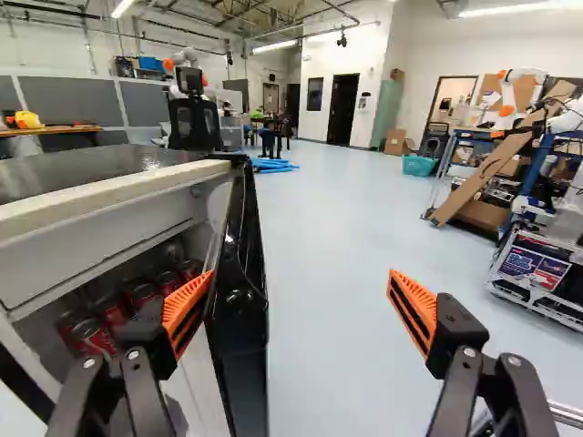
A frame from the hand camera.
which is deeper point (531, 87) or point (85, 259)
point (531, 87)
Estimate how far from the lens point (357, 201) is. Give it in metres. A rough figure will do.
2.6
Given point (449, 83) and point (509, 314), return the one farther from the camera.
point (449, 83)
